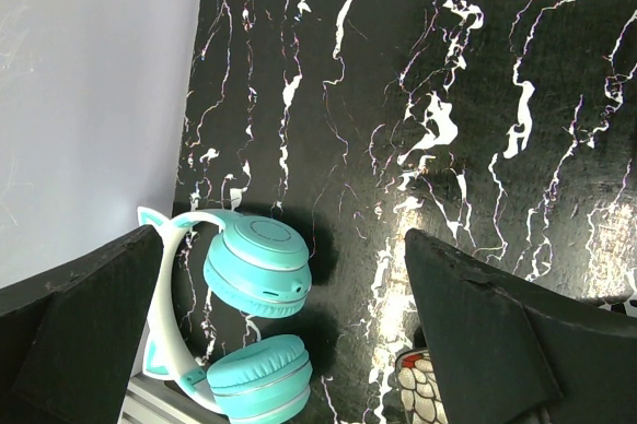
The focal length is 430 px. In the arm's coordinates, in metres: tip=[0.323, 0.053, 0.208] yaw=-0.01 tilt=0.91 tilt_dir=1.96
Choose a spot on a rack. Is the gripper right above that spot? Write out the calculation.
Rack: pixel (142, 420)
Where the gripper would land: (402, 196)
Error right in the picture ≈ -0.278 m
Error up in the picture ≈ -0.265 m
Picture right, in the arm's axes = (cos(yaw), sin(yaw)) = (cos(-0.01), sin(-0.01)) = (1.000, -0.010)
Picture up, in the arm's axes = (-sin(yaw), cos(yaw)) = (0.010, 1.000)
Move = error right × picture right + error up × picture up = -0.278 × (1.000, -0.010) + (-0.265) × (0.010, 1.000) = (-0.281, -0.262) m
Target = tip + move = (0.323, 0.053) + (-0.281, -0.262) = (0.042, -0.209) m
Length of the move = √((-0.281)² + (-0.262)²) = 0.384 m
Lined up (within 0.02 m)? 0.384 ≥ 0.02, so no
